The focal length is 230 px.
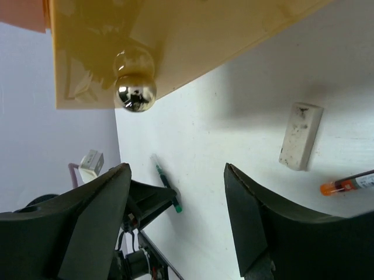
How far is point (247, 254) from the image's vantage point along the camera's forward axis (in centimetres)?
9.9

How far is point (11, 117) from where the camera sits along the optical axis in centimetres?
68.7

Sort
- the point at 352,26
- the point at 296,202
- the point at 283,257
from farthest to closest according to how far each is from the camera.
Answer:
the point at 296,202, the point at 352,26, the point at 283,257

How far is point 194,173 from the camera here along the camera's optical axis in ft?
1.179

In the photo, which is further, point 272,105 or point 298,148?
point 272,105

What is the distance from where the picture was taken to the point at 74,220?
0.076 meters

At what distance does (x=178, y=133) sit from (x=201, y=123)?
77mm

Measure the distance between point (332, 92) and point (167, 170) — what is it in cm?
33.3

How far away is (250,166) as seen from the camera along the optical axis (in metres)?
0.249

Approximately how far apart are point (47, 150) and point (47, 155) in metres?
0.019

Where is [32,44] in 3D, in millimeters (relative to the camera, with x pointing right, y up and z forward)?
(-481, 308, 702)

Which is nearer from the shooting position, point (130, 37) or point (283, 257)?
point (283, 257)

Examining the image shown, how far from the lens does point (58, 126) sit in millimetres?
750

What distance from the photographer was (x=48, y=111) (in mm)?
735

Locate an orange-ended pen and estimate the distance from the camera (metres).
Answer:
[351, 184], 0.156 metres

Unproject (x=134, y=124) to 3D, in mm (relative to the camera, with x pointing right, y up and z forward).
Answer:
(-140, 49, 611)

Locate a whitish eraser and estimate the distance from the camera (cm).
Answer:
(301, 134), 18.0 cm

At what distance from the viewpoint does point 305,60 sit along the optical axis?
7.09 inches

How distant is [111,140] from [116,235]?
2.488 ft
